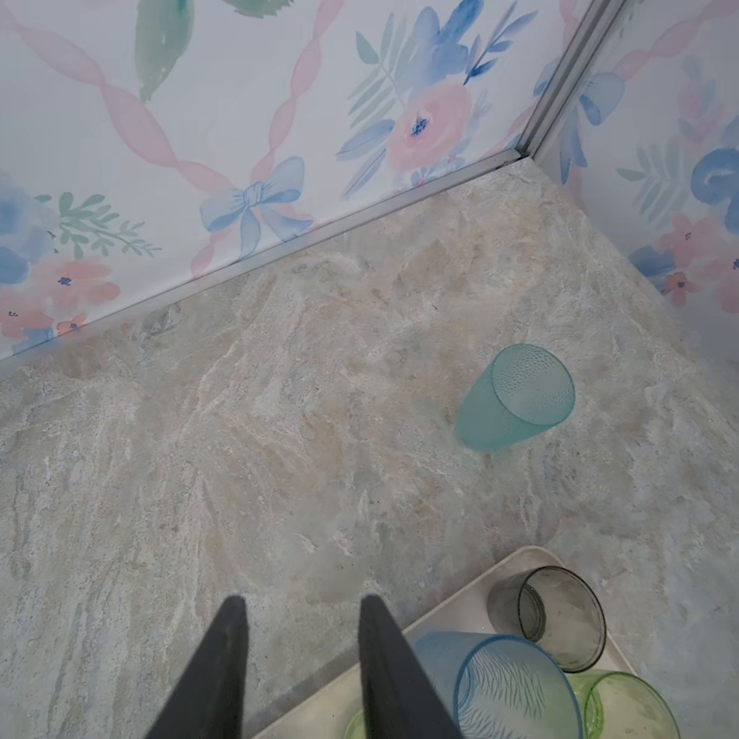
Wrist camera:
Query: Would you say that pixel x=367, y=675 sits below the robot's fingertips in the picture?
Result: Yes
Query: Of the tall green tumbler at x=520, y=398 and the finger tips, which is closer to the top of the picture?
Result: The tall green tumbler at x=520, y=398
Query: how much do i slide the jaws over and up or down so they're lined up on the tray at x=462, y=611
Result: Right by 15.3 cm, down by 29.4 cm
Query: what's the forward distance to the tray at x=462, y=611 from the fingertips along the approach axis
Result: Roughly 20.6 cm
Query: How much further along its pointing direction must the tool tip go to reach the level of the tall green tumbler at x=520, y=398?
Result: Roughly 27.2 cm
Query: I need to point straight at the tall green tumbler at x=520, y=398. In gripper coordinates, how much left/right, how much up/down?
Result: Right by 19.7 cm, down by 10.4 cm
